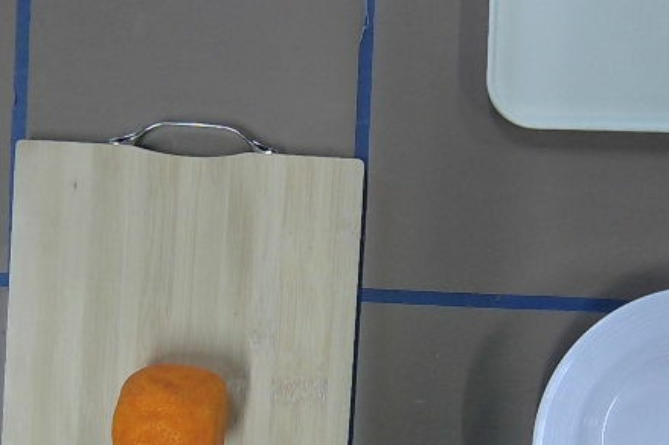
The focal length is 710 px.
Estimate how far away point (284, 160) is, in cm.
48.8
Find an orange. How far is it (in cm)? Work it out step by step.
Position in the image: (172, 407)
Opposite edges: (116, 410), (224, 428)
Size in pixels = sqrt((224 - 116)^2 + (428 - 410)^2) = 109 px
Actual size: about 6.7 cm
Depth = focal length * actual size / size in pixels = 710 * 6.7 / 109 = 43.6 cm
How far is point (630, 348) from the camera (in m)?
0.47
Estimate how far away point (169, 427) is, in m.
0.43
